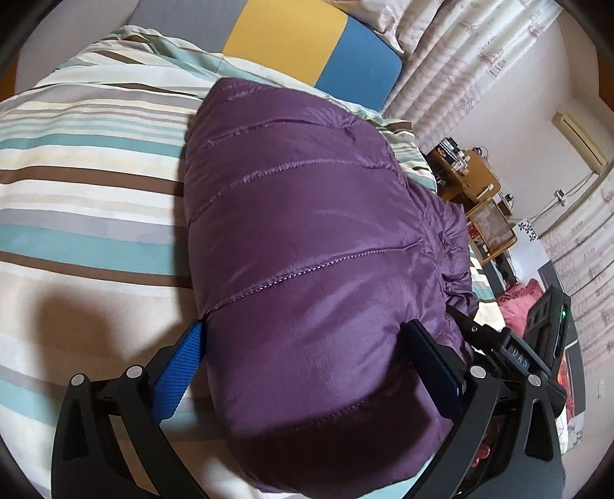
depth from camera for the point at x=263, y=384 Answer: The point at x=263, y=384 lies at roughly 0.082 m from the camera.
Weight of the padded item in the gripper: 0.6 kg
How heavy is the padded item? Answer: The padded item is given as weighing 0.6 kg.
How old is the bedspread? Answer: The photo can't show how old the bedspread is.
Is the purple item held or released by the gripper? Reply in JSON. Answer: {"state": "held"}
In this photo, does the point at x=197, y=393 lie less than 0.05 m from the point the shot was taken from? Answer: no
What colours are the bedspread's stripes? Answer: Cream, teal, brown and grey
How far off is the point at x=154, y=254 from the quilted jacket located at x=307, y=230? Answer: A straight line from the quilted jacket located at x=307, y=230 to the point at x=154, y=254 would be 0.106 m long.
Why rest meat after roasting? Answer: Resting helps the meat keep its juices when it is cut.
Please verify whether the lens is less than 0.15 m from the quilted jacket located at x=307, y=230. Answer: yes
